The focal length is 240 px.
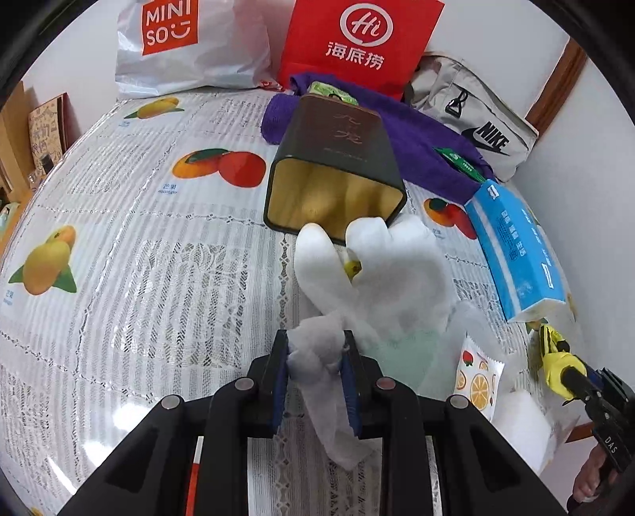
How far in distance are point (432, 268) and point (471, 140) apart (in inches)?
16.02

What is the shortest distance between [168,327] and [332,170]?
0.403ft

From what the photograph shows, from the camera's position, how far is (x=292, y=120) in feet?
0.466

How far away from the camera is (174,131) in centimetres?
19.7

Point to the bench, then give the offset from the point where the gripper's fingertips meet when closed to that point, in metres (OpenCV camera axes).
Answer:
(131,254), offset (-0.120, -0.049, -0.003)

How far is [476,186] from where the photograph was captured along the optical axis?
23.5cm

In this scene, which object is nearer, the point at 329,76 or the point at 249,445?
the point at 249,445

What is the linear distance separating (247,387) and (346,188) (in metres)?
0.111

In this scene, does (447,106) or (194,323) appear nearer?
(194,323)

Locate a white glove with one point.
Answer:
[368, 274]

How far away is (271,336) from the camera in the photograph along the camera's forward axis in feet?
0.423

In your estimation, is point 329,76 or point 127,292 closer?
point 127,292

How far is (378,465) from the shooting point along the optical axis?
0.104 m

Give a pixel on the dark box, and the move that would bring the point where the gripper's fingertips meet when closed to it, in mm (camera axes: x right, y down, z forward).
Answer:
[335, 166], offset (12, -93, -11)

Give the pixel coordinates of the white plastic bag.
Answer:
(190, 48)

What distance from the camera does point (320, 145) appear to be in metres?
0.126

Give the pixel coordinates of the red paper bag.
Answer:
[364, 40]

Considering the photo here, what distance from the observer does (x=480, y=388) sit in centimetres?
12.5

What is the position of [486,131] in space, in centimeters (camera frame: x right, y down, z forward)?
(34.1, -28.4, 32.6)

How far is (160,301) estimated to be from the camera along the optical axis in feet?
0.394

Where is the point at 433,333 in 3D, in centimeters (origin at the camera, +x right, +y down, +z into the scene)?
(8.3, 4.0, 15.0)

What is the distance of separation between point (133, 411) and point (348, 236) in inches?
6.05
